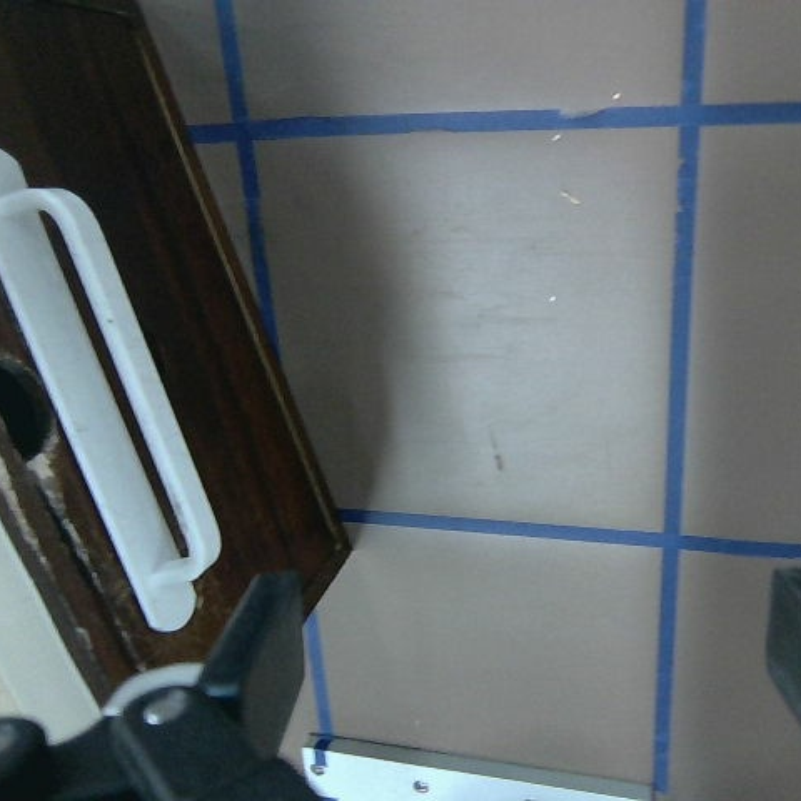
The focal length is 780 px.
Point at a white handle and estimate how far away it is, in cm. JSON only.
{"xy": [5, 207], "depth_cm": 28.6}
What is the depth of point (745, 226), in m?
0.39
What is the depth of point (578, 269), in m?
0.41
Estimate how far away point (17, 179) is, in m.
0.30
